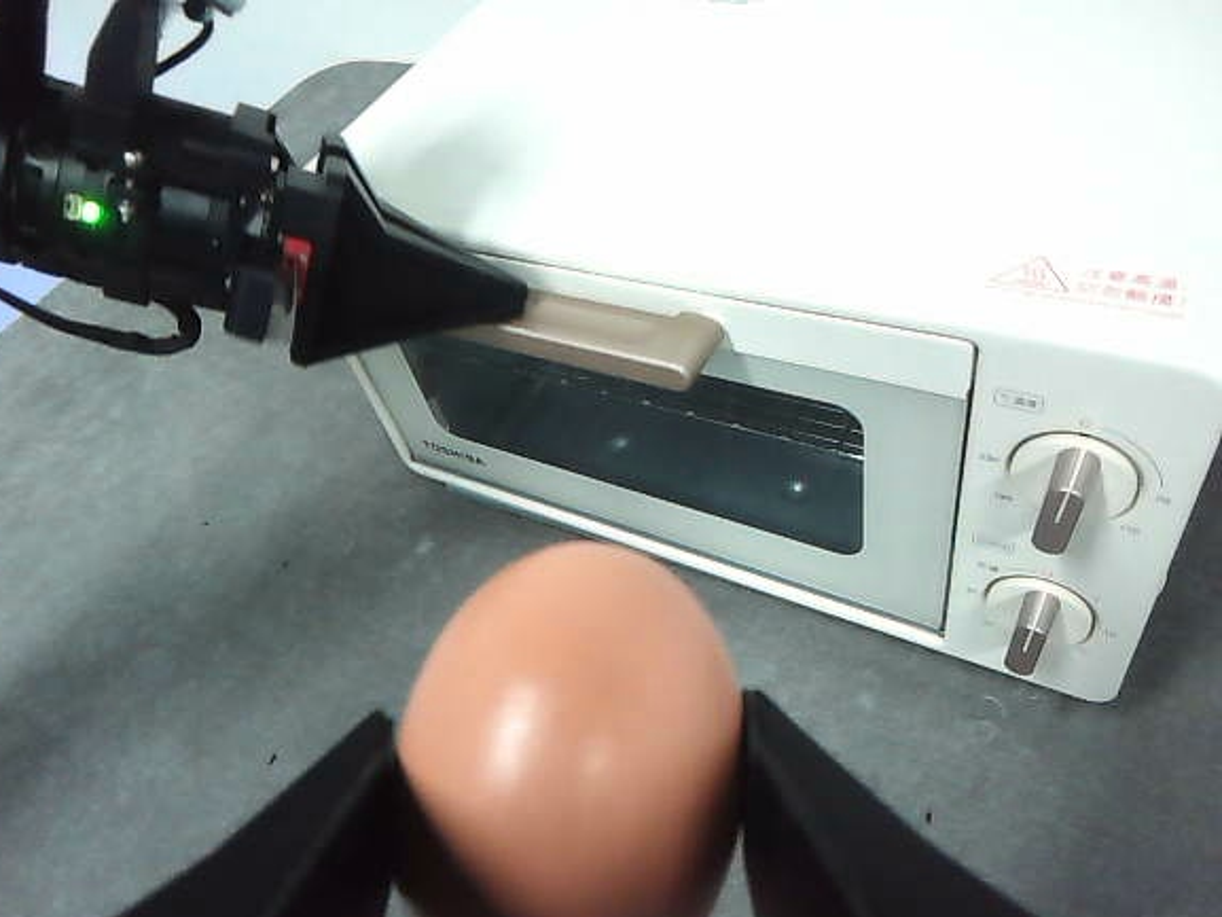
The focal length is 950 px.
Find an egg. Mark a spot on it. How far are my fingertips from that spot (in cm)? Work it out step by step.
Where the fingertips would meet: pixel (568, 734), depth ≈ 12.3 cm
Egg: pixel (570, 731), depth ≈ 10.0 cm
Forward = object depth - fingertip depth = 10.0 - 12.3 = -2.3 cm
Right of the fingertips ≈ 0.0 cm
Down from the fingertips ≈ -0.6 cm
Straight-line distance = sqrt(forward^2 + right^2 + down^2) = sqrt((-2.3)^2 + 0.0^2 + (-0.6)^2) = 2.4 cm
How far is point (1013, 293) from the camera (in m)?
0.275
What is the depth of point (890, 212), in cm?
31.1
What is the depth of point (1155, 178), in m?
0.292
